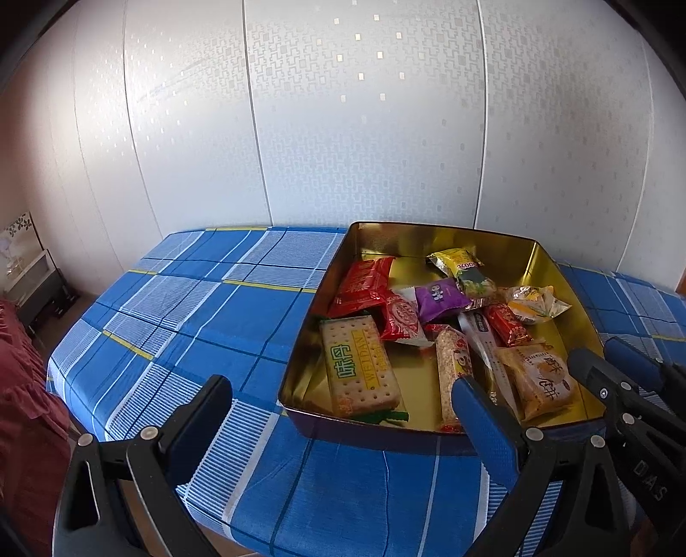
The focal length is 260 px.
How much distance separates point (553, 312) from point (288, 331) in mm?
288

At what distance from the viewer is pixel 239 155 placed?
1.412 ft

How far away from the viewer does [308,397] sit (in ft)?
0.692

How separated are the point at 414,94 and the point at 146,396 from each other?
1.760ft

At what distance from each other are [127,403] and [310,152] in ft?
1.514

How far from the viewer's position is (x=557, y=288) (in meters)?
0.245

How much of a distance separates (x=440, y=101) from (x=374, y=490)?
0.481 m

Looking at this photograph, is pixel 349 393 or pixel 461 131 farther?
pixel 461 131

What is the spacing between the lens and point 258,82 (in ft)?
1.078

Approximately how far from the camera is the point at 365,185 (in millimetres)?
425

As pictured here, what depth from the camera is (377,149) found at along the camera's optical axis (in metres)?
0.378

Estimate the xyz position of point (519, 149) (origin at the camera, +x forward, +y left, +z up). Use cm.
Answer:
(30.4, -29.0, 24.2)

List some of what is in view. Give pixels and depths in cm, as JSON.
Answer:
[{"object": "gold tin", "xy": [300, 369], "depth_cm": 20.8}, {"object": "blue plaid counter", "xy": [206, 300], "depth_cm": 32.9}, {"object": "snacks", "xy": [428, 308], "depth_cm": 24.8}]

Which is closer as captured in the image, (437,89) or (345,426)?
(345,426)

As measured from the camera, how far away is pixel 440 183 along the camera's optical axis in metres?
0.388

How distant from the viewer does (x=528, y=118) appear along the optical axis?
0.263 meters

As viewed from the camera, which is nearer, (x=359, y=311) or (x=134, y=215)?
(x=359, y=311)

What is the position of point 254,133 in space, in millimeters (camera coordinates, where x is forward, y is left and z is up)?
(398, 161, 303)
